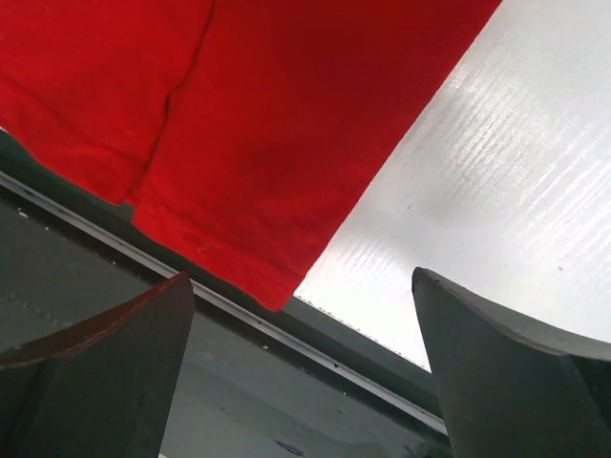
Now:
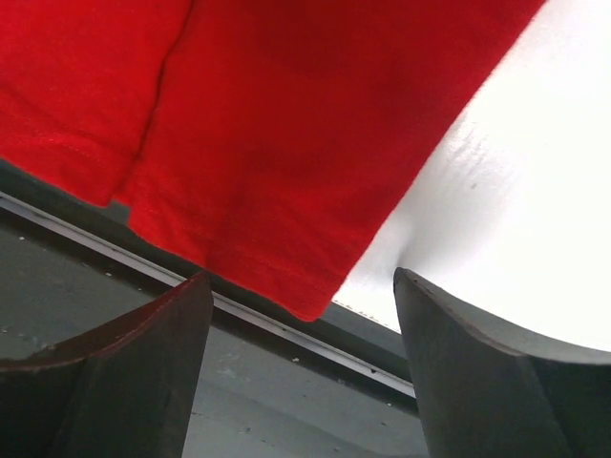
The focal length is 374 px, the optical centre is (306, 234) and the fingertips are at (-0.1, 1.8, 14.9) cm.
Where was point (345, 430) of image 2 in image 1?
[306, 415]
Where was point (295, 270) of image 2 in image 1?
[263, 267]
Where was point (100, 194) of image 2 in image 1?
[115, 196]
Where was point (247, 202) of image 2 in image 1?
[228, 208]
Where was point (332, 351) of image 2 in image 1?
[297, 343]
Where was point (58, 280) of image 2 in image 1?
[73, 265]
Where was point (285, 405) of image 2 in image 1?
[255, 388]
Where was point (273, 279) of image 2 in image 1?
[245, 273]
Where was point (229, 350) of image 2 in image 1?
[209, 335]
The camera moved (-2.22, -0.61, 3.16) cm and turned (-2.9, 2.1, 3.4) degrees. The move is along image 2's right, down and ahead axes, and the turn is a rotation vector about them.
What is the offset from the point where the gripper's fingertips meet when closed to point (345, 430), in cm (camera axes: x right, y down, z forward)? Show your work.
Match in image 1: (306, 415)
Lens distortion: small
Corrected for the turn = (306, 415) rotated by (2.9, -2.1, -3.4) degrees = (302, 392)
Shift in x = 302 - 345 = -43 px
Pixels from centre = 302 - 306 = -4 px
Depth = (focal length * move right - pixels from centre * move ahead) / shift = (374 * (-2.22) - (-4) * 3.16) / (-43) = (-830.28 - (-12.64)) / (-43) = -817.64 / (-43) = 19.0 cm
Right of the camera = (x - centre x) * depth / focal length = (345 - 306) * 19.0 / 374 = 2.0 cm
Down from the camera = (y - centre y) * depth / focal length = (430 - 234) * 19.0 / 374 = 10.0 cm
Offset = (right, down, depth) - fingertips = (2.0, 10.0, 19.0) - (-0.1, 1.8, 14.9) = (2.1, 8.2, 4.1) cm
If I closed now, would that point be between the fingertips? no
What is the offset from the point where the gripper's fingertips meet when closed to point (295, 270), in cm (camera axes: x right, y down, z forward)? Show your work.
Match in image 1: (263, 267)
Lens distortion: small
Corrected for the turn = (263, 267) rotated by (2.9, -2.1, -3.4) degrees = (251, 251)
Shift in x = 251 - 295 = -44 px
Pixels from centre = 251 - 306 = -55 px
Depth = (focal length * move right - pixels from centre * move ahead) / shift = (374 * (-2.22) - (-55) * 3.16) / (-44) = (-830.28 - (-173.8)) / (-44) = -656.48 / (-44) = 14.9 cm
Right of the camera = (x - centre x) * depth / focal length = (295 - 306) * 14.9 / 374 = -0.4 cm
Down from the camera = (y - centre y) * depth / focal length = (270 - 234) * 14.9 / 374 = 1.4 cm
Offset = (right, down, depth) - fingertips = (-0.4, 1.4, 14.9) - (-0.1, 1.8, 14.9) = (-0.3, -0.4, 0.0) cm
If I closed now, would that point be between the fingertips? yes
